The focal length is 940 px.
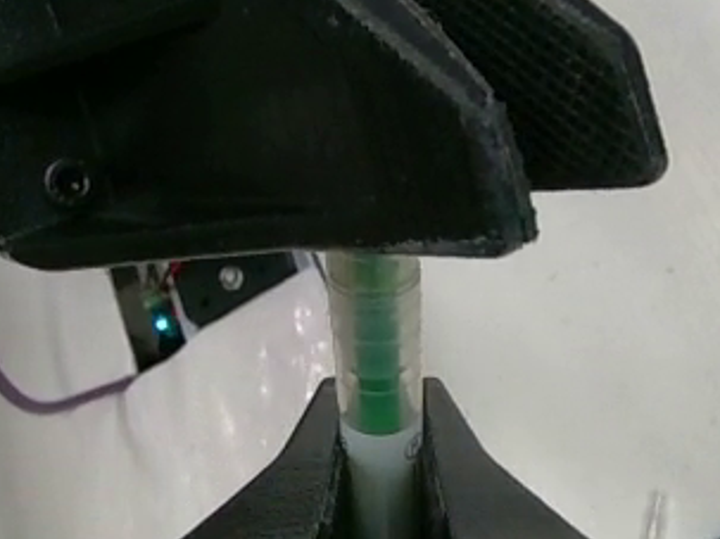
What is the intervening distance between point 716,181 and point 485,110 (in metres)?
0.413

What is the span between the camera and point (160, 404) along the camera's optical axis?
0.537 metres

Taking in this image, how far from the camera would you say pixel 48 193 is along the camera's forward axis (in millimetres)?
120

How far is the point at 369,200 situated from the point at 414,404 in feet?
0.097

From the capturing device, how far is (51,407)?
22.33 inches

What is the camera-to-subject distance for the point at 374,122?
86 millimetres

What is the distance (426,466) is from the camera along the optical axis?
0.103m

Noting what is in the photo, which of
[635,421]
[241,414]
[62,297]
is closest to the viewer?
[635,421]

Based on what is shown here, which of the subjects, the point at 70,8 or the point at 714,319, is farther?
the point at 714,319

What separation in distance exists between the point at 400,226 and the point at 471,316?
40.3 centimetres

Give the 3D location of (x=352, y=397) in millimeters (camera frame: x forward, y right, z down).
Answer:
(107, -1, 14)

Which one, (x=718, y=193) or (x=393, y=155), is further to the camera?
(x=718, y=193)

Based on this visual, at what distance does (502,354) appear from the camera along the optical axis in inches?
18.66

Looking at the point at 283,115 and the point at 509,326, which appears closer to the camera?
the point at 283,115

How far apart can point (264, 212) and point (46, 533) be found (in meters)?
0.498

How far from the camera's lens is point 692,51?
485 millimetres

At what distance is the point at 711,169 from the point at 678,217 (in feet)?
0.098

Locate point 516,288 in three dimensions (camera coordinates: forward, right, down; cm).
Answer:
(48.2, 8.1, 1.0)

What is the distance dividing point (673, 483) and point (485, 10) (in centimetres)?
37.3

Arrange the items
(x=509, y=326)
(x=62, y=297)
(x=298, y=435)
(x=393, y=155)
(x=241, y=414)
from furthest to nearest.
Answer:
(x=62, y=297) → (x=241, y=414) → (x=509, y=326) → (x=298, y=435) → (x=393, y=155)

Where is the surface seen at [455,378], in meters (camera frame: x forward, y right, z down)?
(0.480, 0.049, 0.056)

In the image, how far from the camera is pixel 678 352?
440 millimetres

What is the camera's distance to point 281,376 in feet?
1.682
